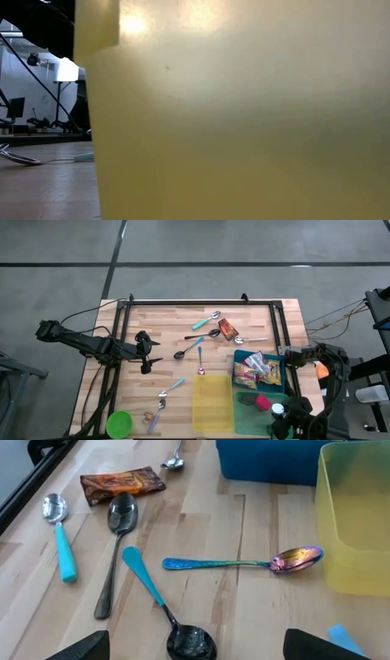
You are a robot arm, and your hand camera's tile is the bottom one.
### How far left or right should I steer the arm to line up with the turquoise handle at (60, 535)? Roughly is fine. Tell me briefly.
Close to 16 centimeters left.

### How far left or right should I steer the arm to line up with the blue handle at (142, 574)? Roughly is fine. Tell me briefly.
Close to 4 centimeters left.

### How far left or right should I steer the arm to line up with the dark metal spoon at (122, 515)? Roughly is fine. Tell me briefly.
Close to 8 centimeters left.

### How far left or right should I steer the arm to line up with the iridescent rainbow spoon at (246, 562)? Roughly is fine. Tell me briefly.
Close to 8 centimeters right.

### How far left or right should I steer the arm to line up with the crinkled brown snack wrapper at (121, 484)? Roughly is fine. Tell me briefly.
Close to 9 centimeters left.

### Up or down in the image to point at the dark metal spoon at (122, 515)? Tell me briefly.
In the picture, up.

